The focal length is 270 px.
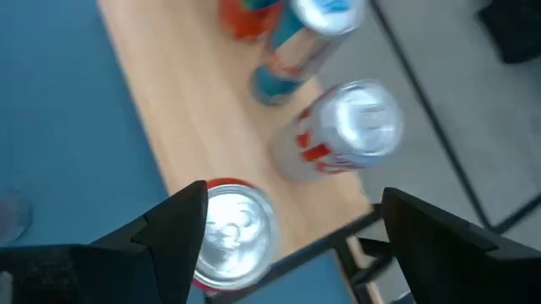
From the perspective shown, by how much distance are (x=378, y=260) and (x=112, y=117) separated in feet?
1.46

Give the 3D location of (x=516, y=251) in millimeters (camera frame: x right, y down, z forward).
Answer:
(55, 22, 61)

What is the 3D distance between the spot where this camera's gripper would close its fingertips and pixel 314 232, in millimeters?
171

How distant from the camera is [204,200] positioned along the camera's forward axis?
97 millimetres

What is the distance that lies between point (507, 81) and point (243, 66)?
2.30 meters

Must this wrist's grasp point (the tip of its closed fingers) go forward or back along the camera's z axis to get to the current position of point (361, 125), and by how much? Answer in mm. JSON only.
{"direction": "forward", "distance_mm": 73}

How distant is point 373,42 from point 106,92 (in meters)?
1.58

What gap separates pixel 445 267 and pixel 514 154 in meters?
2.19

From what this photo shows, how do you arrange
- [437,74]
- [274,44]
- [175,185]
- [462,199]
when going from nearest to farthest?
[274,44], [175,185], [462,199], [437,74]

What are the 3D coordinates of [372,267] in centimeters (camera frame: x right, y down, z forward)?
(15.0, 17.3, 41.1)

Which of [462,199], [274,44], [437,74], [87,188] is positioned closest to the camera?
[274,44]

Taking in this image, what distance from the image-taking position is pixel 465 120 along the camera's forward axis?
65.15 inches

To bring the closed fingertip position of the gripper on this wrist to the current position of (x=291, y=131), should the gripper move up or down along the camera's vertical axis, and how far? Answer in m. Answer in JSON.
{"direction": "up", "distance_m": 0.037}

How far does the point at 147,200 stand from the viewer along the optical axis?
1.202 ft

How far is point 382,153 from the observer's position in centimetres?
18.4

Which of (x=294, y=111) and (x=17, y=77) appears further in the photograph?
(x=17, y=77)

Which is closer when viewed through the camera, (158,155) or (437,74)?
(158,155)

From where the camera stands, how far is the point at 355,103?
0.18m

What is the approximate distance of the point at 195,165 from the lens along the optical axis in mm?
256

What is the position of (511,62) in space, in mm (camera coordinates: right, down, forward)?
(1652, -623, 1877)

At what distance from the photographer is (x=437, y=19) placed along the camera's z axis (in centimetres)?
182.9

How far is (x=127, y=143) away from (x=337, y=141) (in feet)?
1.04

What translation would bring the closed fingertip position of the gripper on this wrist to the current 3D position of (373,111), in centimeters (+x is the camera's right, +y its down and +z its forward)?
(5.8, -4.6, 7.8)

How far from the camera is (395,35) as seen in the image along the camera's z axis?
5.507 feet

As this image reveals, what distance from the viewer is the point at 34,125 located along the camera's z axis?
355 millimetres

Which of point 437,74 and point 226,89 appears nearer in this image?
point 226,89

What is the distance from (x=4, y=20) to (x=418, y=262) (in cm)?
55.6
